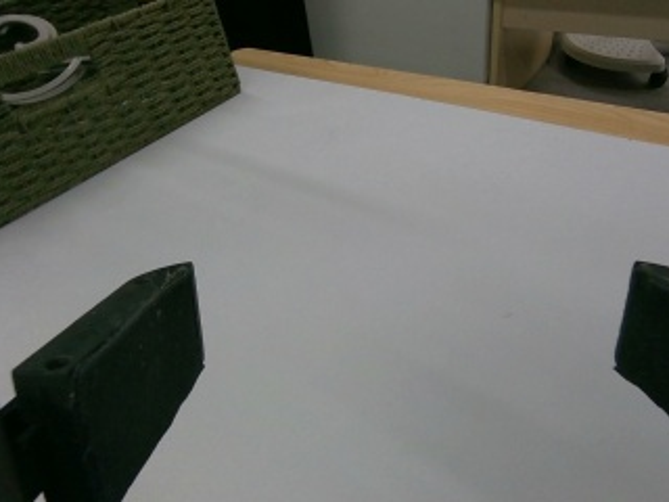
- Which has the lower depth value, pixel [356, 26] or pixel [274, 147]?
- Comparing how far pixel [356, 26] and pixel [274, 147] are from the camera, the nearer is pixel [274, 147].
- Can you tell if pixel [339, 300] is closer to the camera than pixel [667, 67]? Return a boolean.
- True
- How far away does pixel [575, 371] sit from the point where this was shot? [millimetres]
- By my estimate, pixel [575, 371] is 224 millimetres from the camera.
